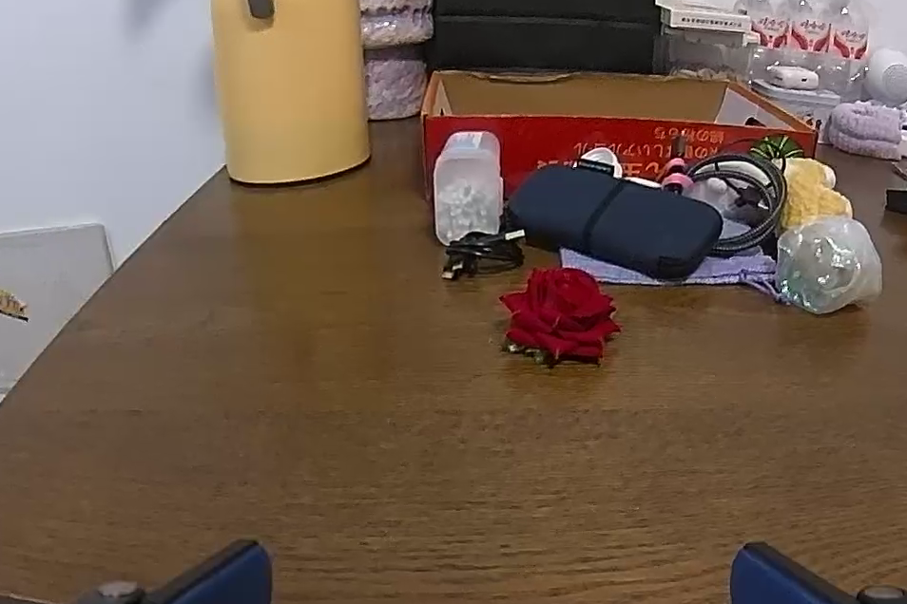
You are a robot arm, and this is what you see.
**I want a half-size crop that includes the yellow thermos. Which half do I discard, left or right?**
Right

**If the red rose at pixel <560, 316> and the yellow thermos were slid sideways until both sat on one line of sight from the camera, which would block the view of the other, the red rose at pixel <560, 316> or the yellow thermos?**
The red rose

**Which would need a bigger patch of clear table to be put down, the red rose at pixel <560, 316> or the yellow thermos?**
The yellow thermos

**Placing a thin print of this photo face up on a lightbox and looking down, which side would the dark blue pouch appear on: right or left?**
Right

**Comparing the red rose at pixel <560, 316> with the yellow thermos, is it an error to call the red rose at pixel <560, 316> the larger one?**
Yes

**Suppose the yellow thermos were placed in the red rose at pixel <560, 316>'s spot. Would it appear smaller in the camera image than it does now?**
No

